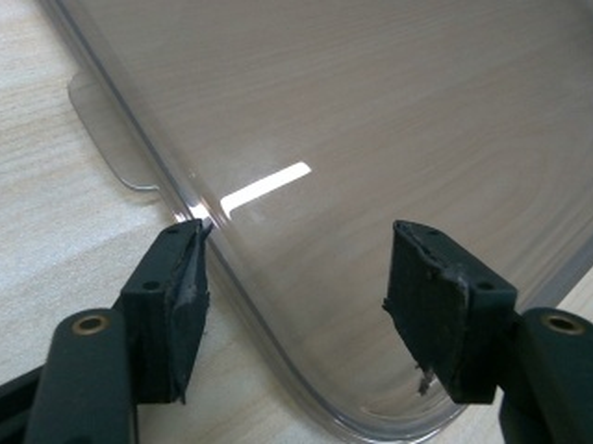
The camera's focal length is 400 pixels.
The image puts the spot at 382,320 at a depth of 11 centimeters.
Relative to the camera, the spot at 171,102 sits at a depth of 12 centimeters.
The distance between the lens and the spot at 571,245 is 18 centimeters.
Of the spot at 475,354 and the spot at 37,30, nearest the camera position is the spot at 475,354.
In this image, the depth of the spot at 225,400 is roughly 10 centimeters.
The distance from the camera to the spot at 275,426 comes out to 9 centimeters.
